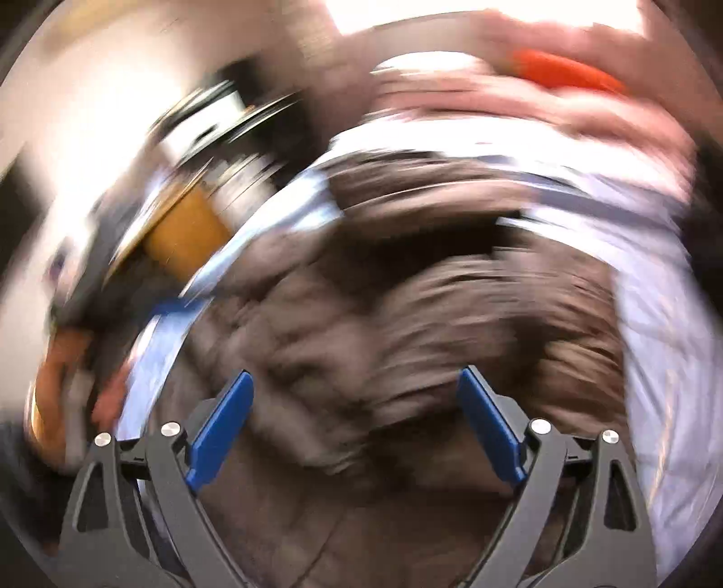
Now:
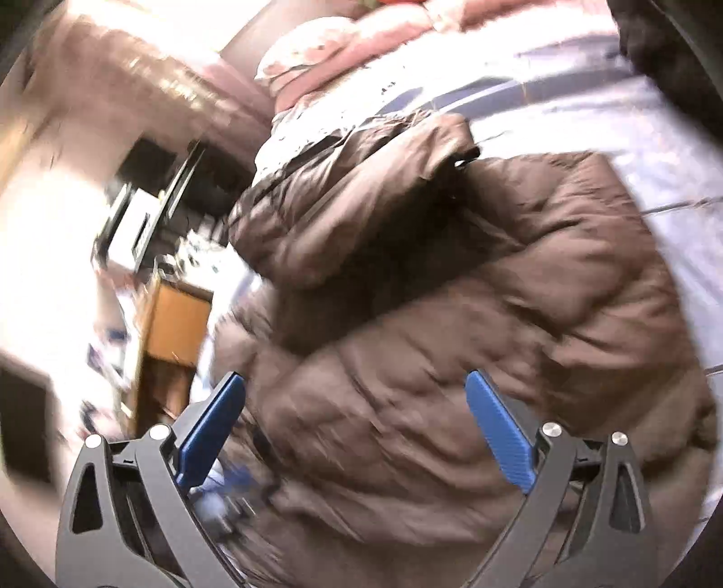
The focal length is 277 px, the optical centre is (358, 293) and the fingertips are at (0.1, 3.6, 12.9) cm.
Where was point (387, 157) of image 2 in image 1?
[463, 188]
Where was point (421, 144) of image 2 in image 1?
[489, 192]
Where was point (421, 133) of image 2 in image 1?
[493, 186]
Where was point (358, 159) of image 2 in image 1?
[442, 179]
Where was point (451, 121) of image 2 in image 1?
[517, 191]
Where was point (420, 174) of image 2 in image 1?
[478, 210]
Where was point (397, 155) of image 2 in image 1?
[470, 191]
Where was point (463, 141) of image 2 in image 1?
[517, 208]
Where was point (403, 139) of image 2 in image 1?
[479, 184]
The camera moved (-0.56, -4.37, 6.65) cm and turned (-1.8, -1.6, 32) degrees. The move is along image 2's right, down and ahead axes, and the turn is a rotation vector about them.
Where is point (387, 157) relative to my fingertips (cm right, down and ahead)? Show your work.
Match in image 1: (463, 188)
Lens distortion: too large to triangulate
Depth ~ 19.8 cm
Right of the camera ~ 2.2 cm
Down from the camera ~ -10.6 cm
Offset = (right, down, depth) - fingertips = (2.2, -10.6, 19.8) - (0.1, 3.6, 12.9) = (2.1, -14.2, 6.9) cm
Is that point where the fingertips would close? no
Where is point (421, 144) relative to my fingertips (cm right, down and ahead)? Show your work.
Match in image 1: (489, 192)
Lens distortion: too large to triangulate
Depth ~ 18.8 cm
Right of the camera ~ 4.8 cm
Down from the camera ~ -11.5 cm
Offset = (right, down, depth) - fingertips = (4.8, -11.5, 18.8) - (0.1, 3.6, 12.9) = (4.7, -15.1, 5.9) cm
Is that point where the fingertips would close? no
